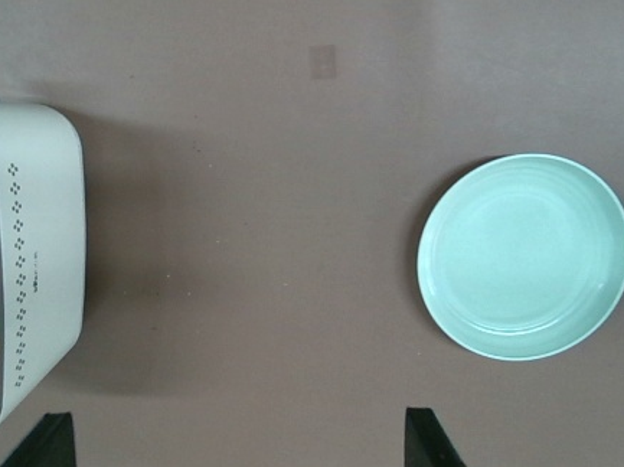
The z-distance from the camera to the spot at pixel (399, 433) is 59.0 cm.
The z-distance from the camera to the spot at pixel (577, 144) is 53.6 cm.
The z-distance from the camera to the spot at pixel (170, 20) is 49.5 cm.
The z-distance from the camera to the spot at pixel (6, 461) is 12.1 cm.
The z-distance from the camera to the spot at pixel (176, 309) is 55.2 cm.
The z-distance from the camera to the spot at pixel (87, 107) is 50.7 cm.
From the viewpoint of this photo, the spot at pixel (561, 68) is 52.0 cm away.
